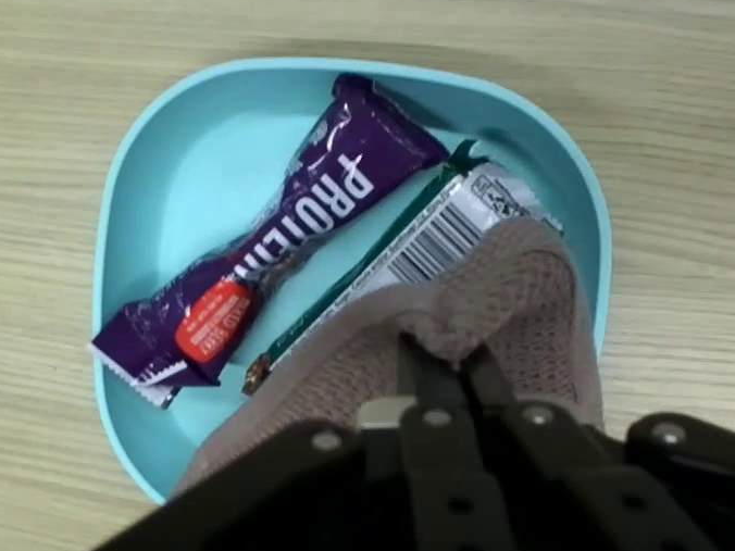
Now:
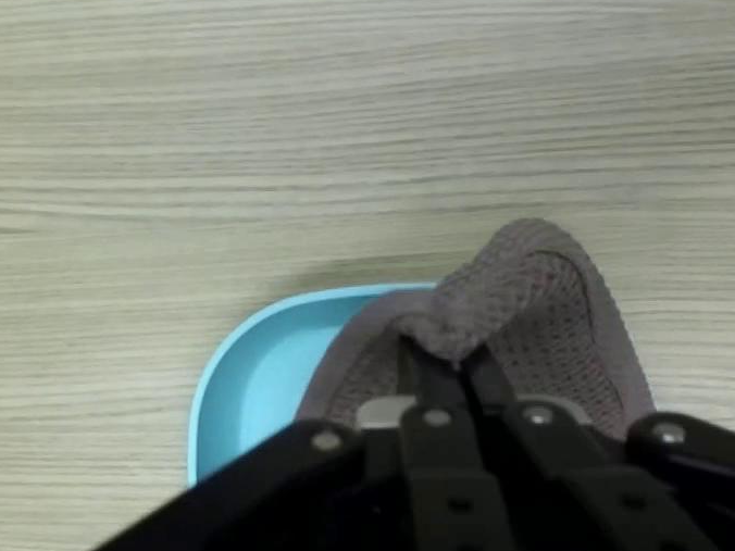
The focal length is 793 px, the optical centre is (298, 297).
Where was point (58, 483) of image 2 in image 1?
out of view
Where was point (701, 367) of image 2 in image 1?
[679, 215]
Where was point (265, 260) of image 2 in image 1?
[216, 29]
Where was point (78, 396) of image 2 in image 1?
out of view
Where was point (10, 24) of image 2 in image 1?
out of view
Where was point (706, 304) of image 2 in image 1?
[698, 143]
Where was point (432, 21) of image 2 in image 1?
out of view
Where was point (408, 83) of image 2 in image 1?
out of view
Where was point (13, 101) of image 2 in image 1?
out of view
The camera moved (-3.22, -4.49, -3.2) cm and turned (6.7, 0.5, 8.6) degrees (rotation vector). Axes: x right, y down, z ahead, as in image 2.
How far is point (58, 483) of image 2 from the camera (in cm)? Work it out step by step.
Same point in image 1: out of view, so can't triangulate
Depth by eye ≈ 37.7 cm
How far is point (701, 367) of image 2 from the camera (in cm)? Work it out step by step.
Same point in image 1: (679, 215)
Lens distortion: small
Without the rotation = (679, 215) rotated by (-6.7, -0.5, -8.6) degrees = (658, 253)
Disparity in y = 253 - 367 = -114 px
Pixels from centre = 253 - 297 = -44 px
Depth = (focal length × move down - pixels from centre × move ahead) / disparity = (793 × (-4.49) - (-44) × (-3.2)) / (-114) = (-3560.57 - 140.8) / (-114) = -3701.37 / (-114) = 32.5 cm
